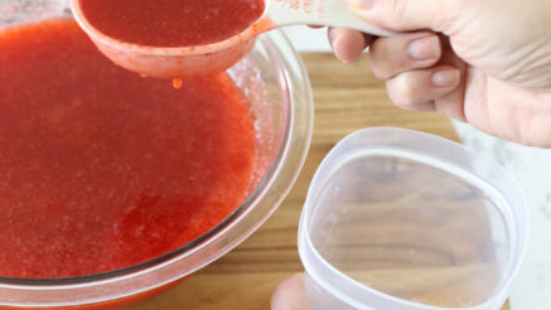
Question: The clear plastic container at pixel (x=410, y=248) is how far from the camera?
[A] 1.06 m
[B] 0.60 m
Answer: B

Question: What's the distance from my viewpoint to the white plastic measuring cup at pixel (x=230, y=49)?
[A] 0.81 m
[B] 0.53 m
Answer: B

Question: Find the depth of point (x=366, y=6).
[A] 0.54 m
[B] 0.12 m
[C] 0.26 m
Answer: A

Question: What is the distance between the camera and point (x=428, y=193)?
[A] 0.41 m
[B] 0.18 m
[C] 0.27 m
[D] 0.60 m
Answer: D

